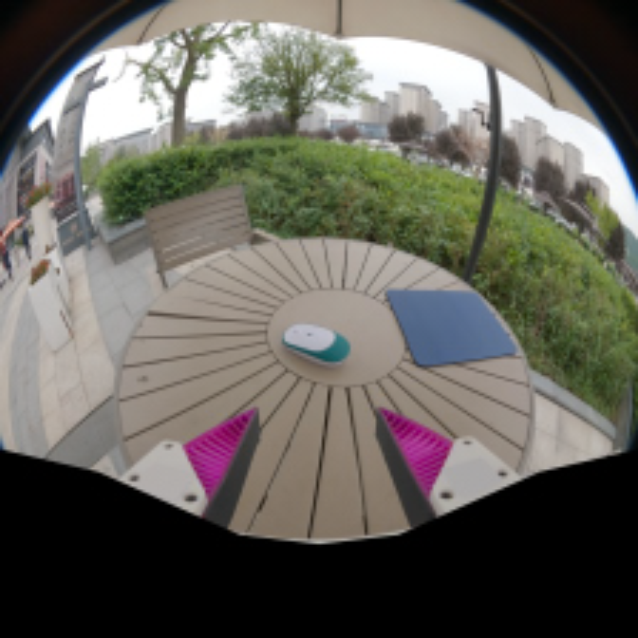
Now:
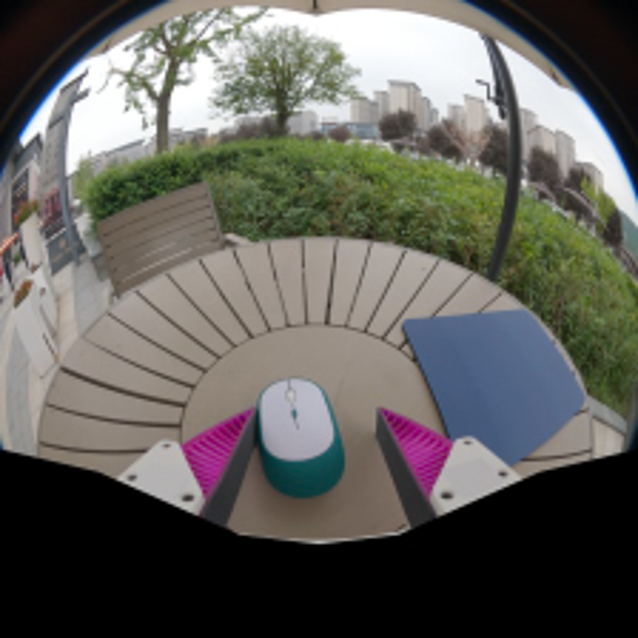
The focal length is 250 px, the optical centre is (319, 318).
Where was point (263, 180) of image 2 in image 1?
[277, 180]
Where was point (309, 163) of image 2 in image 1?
[320, 167]
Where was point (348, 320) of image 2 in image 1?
[355, 287]
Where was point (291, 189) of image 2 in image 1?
[303, 190]
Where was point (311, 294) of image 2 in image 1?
[333, 273]
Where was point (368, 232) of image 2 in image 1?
[371, 233]
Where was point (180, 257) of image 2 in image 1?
[216, 245]
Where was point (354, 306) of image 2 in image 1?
[359, 280]
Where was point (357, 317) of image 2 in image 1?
[360, 286]
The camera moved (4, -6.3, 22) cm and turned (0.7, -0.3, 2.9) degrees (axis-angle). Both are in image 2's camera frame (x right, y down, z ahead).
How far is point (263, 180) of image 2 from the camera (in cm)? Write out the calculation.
In image 1: (277, 180)
Lens distortion: too large to triangulate
Depth by eye: about 205.1 cm
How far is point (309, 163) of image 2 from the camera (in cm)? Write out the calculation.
In image 1: (320, 167)
Lens distortion: too large to triangulate
Depth by eye: about 211.9 cm
